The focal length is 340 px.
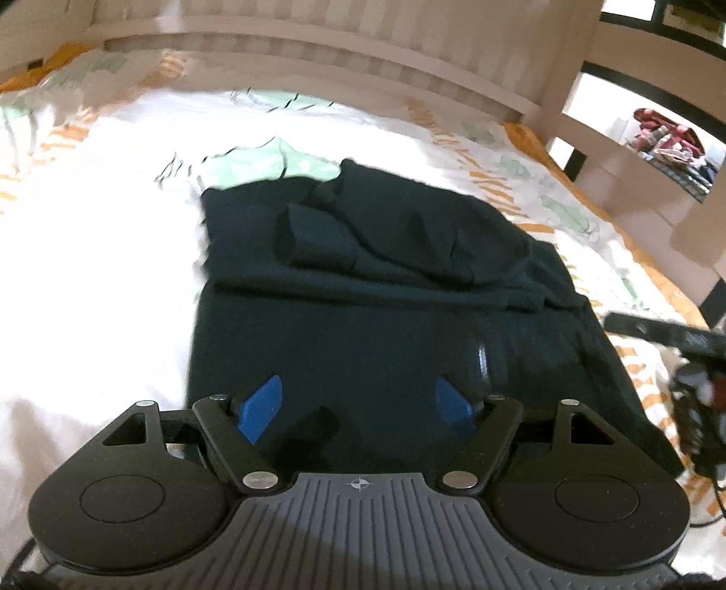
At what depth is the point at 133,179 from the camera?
0.317m

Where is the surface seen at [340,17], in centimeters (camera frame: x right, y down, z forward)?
(-6.7, -95.4, 82.0)

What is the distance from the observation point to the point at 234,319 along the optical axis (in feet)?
0.710

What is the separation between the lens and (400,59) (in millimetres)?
934

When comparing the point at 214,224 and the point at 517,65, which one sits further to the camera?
the point at 517,65

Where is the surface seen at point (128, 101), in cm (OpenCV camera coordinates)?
(-51.0, -44.7, 51.1)

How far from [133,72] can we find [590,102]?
163.1cm

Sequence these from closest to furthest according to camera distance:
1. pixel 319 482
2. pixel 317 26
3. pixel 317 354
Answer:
1. pixel 319 482
2. pixel 317 354
3. pixel 317 26

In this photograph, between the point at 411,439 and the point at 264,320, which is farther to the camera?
the point at 264,320

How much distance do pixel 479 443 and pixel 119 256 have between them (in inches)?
11.40

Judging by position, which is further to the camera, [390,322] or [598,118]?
[598,118]

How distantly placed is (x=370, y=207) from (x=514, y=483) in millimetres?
308

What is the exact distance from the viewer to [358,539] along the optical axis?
0.046m

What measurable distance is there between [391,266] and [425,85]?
1084 mm

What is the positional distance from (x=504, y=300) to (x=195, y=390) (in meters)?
0.272

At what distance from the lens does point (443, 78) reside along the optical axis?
100.5 cm

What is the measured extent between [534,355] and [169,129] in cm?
60.8

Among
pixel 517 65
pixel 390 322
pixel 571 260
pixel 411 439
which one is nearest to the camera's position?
pixel 411 439

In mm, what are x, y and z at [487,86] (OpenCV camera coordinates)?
(478, -818, 1017)

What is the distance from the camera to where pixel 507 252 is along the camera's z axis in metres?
0.354

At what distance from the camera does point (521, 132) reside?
1.033m

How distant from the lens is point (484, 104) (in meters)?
1.090

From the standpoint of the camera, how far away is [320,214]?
1.034 feet
